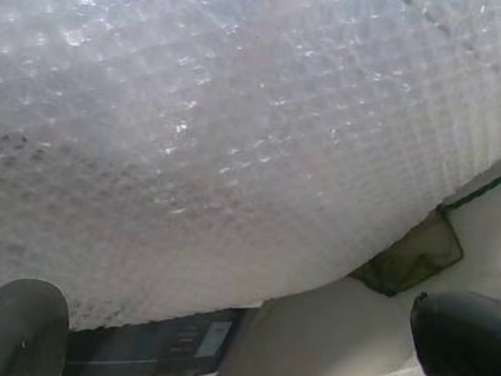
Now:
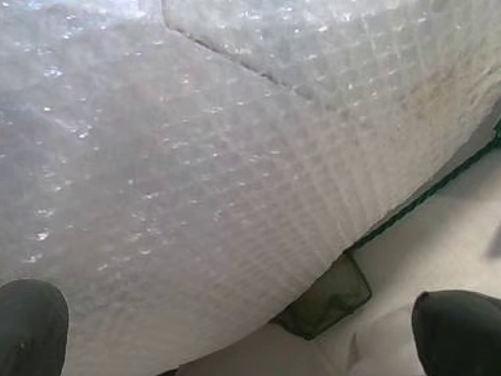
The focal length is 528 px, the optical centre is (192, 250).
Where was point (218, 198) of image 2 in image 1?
[337, 115]
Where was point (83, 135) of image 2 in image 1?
[230, 32]
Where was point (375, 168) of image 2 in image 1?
[491, 107]
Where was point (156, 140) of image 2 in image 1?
[292, 45]
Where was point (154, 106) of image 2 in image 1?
[295, 10]
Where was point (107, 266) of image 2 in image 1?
[228, 169]
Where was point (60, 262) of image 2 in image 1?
[189, 158]
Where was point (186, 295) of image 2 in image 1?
[290, 214]
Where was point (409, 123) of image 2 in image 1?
out of view
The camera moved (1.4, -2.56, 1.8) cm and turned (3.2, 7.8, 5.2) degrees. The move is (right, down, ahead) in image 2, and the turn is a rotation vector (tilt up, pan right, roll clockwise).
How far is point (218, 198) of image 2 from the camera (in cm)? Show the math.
In image 1: (337, 115)
Lens distortion: small
With the camera's turn undone = (337, 115) rotated by (-3.2, -7.8, -5.2) degrees = (250, 140)
Disparity in y = 140 - 198 = -58 px
Pixels from centre = 140 - 250 = -110 px
Depth = (focal length * move down - pixels from centre * move ahead) / disparity = (528 * (-2.56) - (-110) * 1.8) / (-58) = (-1351.68 - (-198)) / (-58) = -1153.68 / (-58) = 19.9 cm
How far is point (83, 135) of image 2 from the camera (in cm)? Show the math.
In image 1: (230, 32)
Lens distortion: small
With the camera's turn undone = (230, 32) rotated by (-3.2, -7.8, -5.2) degrees = (140, 66)
Disparity in y = 66 - 135 = -69 px
Pixels from centre = 66 - 250 = -184 px
Depth = (focal length * move down - pixels from centre * move ahead) / disparity = (528 * (-2.56) - (-184) * 1.8) / (-69) = (-1351.68 - (-331.2)) / (-69) = -1020.48 / (-69) = 14.8 cm
